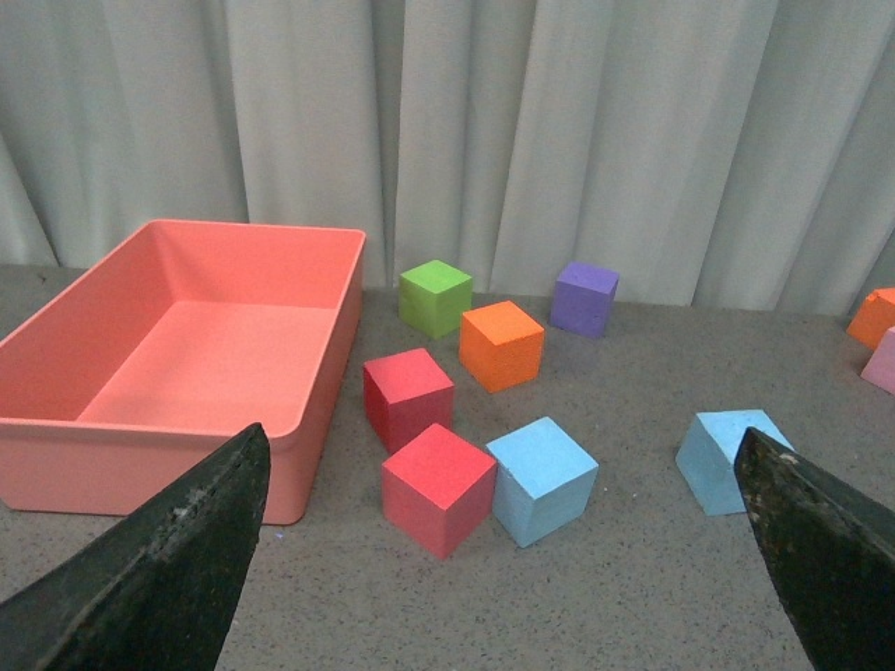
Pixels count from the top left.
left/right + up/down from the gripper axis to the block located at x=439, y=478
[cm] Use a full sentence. The in-plane displacement from the gripper axis to the block located at x=439, y=478 amounts to 1.5 cm left and 20.9 cm down.
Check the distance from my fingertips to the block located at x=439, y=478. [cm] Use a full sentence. Measured at the fingertips, my distance to the block located at x=439, y=478 is 29.7 cm.
